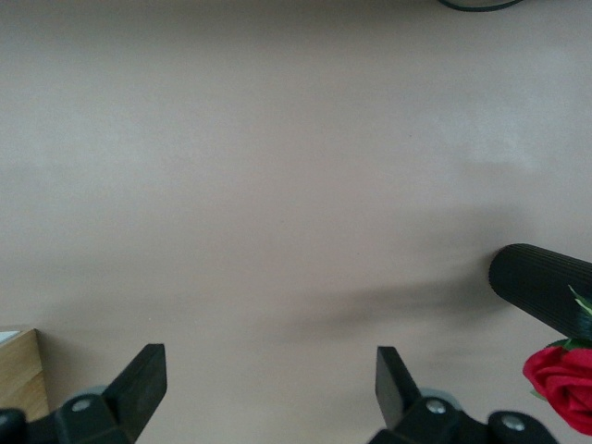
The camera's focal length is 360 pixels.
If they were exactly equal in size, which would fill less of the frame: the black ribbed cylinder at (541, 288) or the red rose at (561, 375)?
The black ribbed cylinder.
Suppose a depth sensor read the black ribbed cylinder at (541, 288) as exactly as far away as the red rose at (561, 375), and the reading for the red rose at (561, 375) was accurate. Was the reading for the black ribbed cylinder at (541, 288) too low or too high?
Too low.
